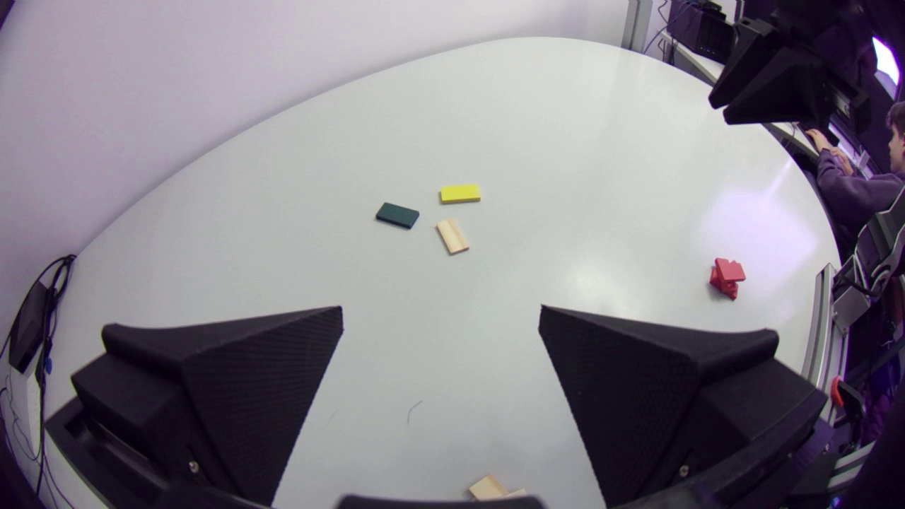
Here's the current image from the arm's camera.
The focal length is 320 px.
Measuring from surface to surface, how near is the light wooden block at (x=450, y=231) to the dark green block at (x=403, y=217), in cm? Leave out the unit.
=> 2.4
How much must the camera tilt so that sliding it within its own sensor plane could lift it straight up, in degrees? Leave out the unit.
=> 55
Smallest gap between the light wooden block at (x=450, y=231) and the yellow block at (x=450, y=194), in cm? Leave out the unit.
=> 2.8
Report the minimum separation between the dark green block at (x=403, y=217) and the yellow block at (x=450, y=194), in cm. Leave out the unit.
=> 3.2
